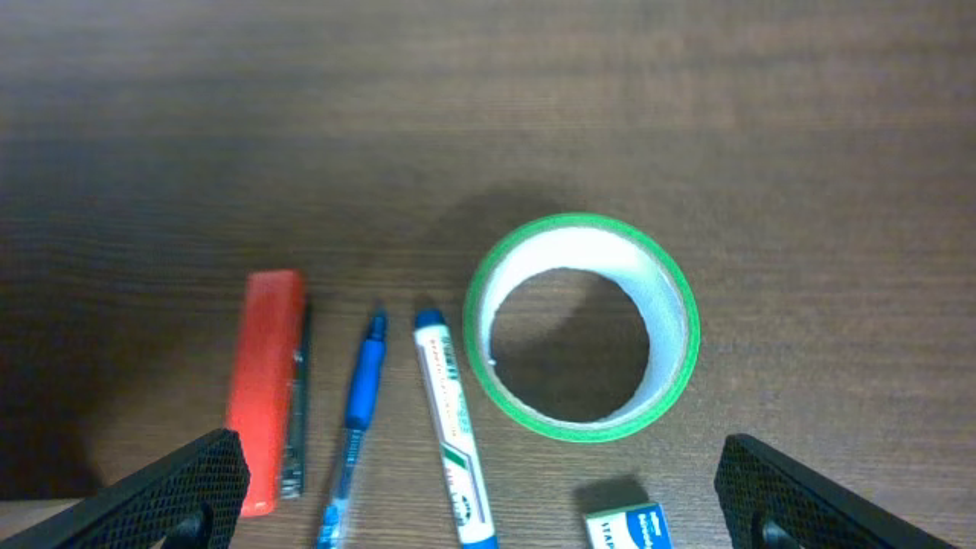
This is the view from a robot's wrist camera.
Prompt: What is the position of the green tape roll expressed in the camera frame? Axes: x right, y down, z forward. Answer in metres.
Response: (0.046, -0.013, 0.210)

